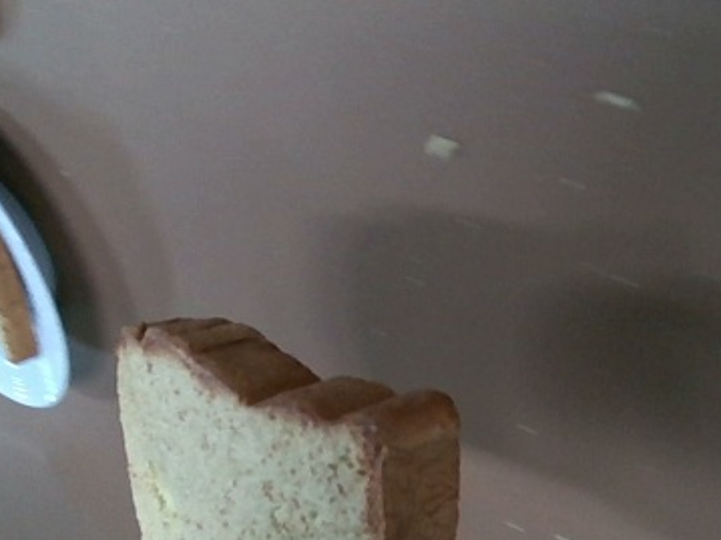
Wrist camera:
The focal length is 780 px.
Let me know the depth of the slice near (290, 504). 15.1 centimeters
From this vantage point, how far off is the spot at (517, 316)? 28.5 centimeters
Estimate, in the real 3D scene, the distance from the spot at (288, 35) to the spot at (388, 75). 4.6 centimeters
